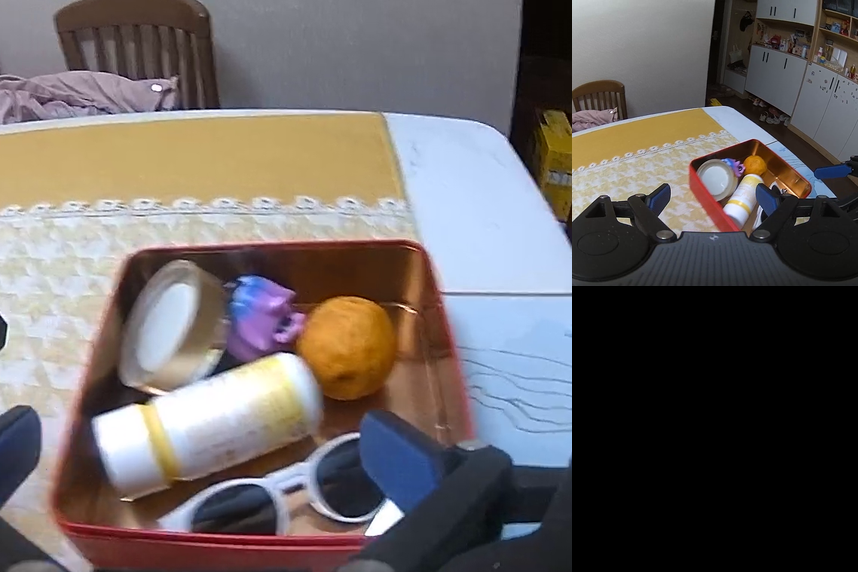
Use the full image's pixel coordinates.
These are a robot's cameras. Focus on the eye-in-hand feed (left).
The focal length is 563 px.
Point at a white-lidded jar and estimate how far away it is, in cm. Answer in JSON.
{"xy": [170, 323], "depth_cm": 30.9}
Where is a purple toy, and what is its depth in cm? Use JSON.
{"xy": [259, 313], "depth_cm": 30.1}
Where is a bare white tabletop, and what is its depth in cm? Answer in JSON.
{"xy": [547, 372], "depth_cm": 30.0}
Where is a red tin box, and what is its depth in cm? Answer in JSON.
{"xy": [455, 364], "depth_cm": 24.3}
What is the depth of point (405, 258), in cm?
31.5
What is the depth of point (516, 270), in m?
0.368
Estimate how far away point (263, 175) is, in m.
0.496
